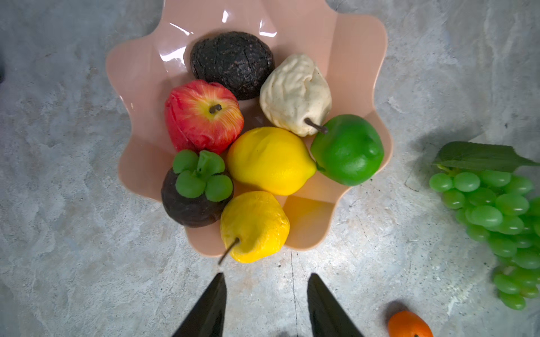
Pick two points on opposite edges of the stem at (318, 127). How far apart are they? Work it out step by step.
Physical span ≈ 1.9 cm
Edge pixels: (304, 119), (327, 132)
Apparent span = √((327 − 304)² + (132 − 119)²) = 26 px
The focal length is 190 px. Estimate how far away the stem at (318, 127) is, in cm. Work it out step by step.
Distance from the camera = focal length × physical span ÷ apparent span = 190 × 1.9 ÷ 26 = 13.9 cm
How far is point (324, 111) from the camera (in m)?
0.15
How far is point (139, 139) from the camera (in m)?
0.18
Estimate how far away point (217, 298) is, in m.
0.08
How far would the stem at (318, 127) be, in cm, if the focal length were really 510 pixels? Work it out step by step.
Distance from the camera = focal length × physical span ÷ apparent span = 510 × 1.9 ÷ 26 = 37.3 cm
